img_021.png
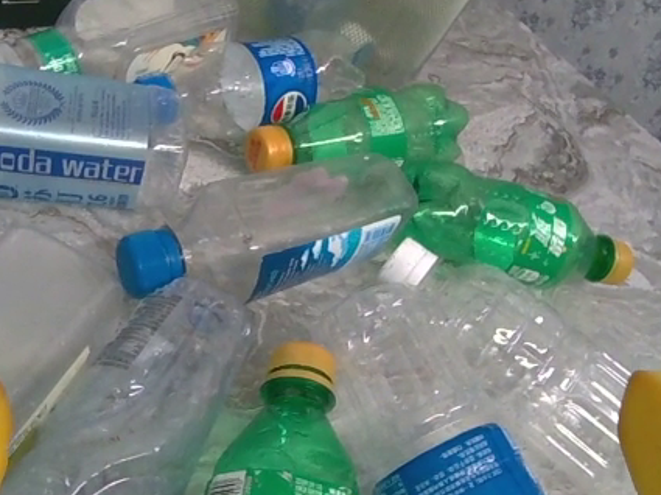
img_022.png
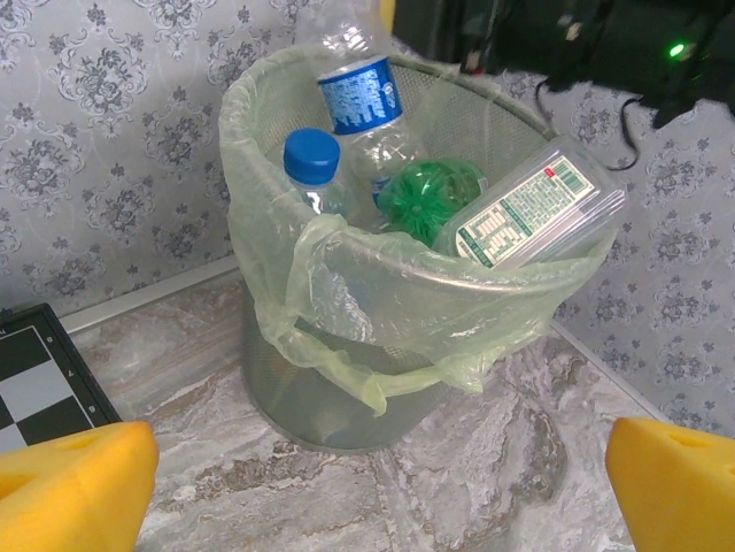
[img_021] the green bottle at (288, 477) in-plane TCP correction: 1 centimetre to the left, 11 centimetres down
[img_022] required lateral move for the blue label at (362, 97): left
